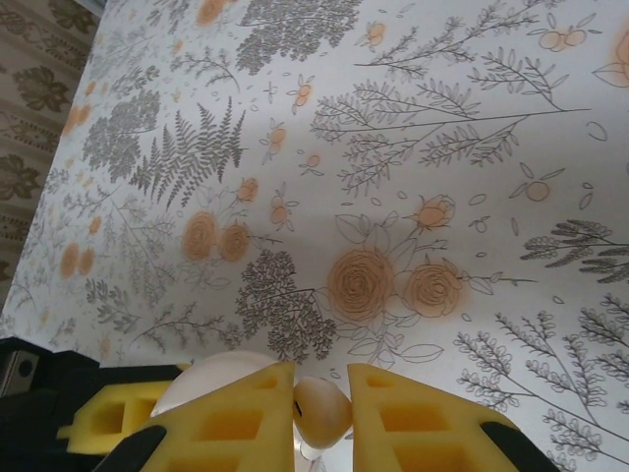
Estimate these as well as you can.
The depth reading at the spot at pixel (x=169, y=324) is 29 cm.
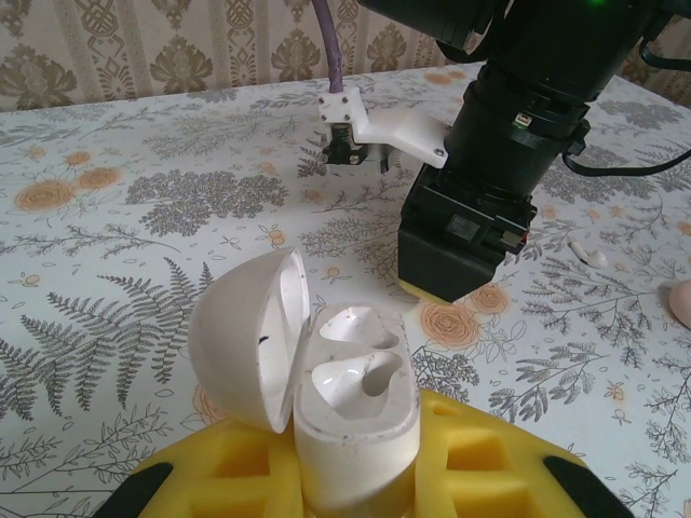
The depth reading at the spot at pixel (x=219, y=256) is 31 cm.
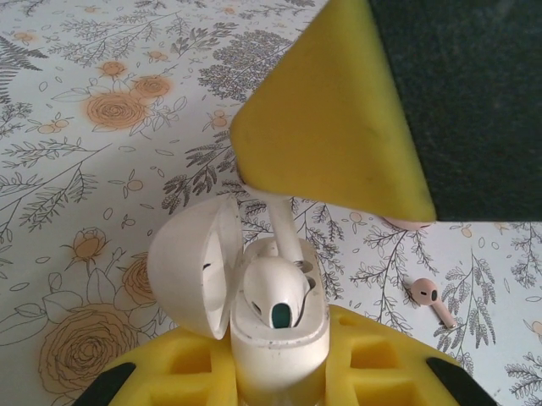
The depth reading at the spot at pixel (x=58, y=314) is 15 cm.
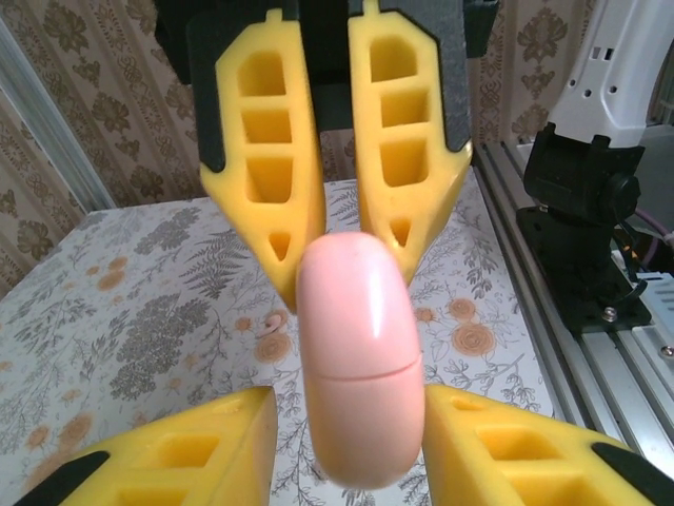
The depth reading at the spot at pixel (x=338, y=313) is 7 cm.
